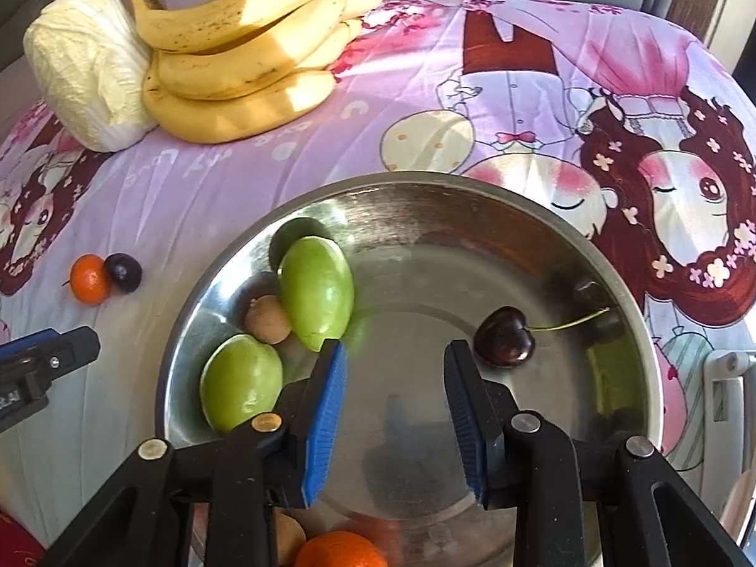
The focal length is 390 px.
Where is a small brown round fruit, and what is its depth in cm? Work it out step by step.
Pixel: (267, 320)
Opposite edges: (255, 299), (277, 343)
Size in pixels = sqrt((277 - 255)**2 + (343 - 299)**2) = 49 px
True size ~ 2.5 cm
Depth = focal length * true size / size in pixels = 390 * 2.5 / 49 = 19.9 cm
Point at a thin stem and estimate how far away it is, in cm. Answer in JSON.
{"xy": [569, 324], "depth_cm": 17.0}
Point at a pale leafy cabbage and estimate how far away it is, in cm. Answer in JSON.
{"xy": [83, 70], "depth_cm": 20.3}
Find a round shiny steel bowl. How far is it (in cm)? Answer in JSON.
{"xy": [182, 339], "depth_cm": 17.5}
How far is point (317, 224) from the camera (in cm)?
20.5
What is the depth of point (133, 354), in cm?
20.3
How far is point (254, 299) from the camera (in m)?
0.201
